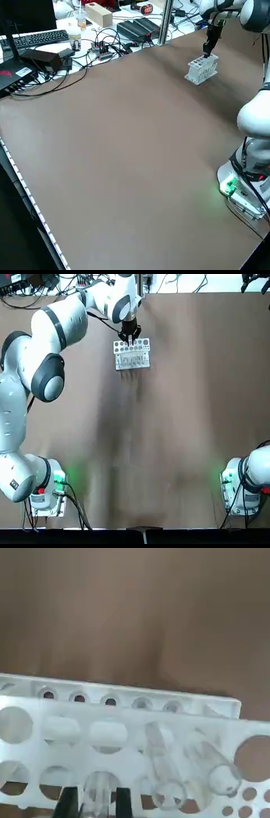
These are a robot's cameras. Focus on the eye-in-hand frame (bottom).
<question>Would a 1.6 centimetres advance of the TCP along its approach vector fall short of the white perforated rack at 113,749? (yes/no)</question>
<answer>yes</answer>
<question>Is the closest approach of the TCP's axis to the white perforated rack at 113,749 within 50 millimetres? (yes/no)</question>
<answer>yes</answer>
